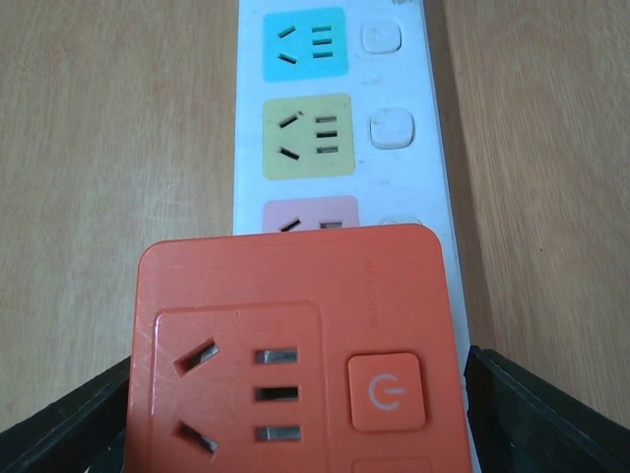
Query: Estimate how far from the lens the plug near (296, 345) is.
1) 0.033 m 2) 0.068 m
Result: 2)
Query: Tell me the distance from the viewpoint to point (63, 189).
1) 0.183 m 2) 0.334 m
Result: 1)
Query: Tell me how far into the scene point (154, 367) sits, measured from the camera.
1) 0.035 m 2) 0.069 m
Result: 2)
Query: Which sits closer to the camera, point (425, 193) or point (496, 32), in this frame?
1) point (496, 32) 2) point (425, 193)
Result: 2)
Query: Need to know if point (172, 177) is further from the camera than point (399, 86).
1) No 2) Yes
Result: 2)
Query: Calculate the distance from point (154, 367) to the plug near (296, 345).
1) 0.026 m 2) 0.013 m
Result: 1)
